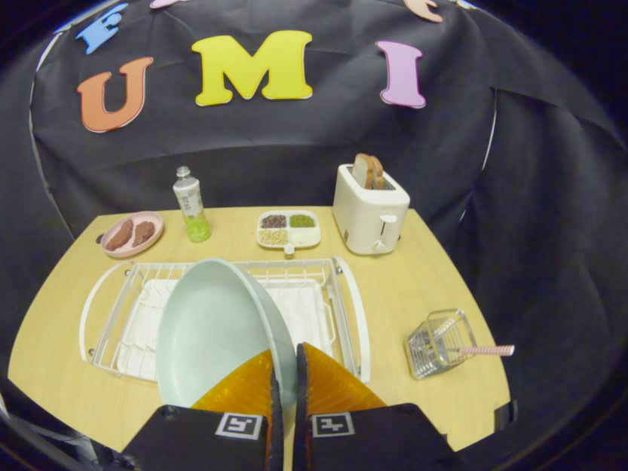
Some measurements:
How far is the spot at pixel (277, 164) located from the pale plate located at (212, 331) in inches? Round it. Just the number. 26
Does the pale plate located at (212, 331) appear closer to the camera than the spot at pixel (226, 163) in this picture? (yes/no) Yes.
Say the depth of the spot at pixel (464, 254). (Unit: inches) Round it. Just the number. 37
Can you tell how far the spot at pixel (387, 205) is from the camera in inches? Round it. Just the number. 19
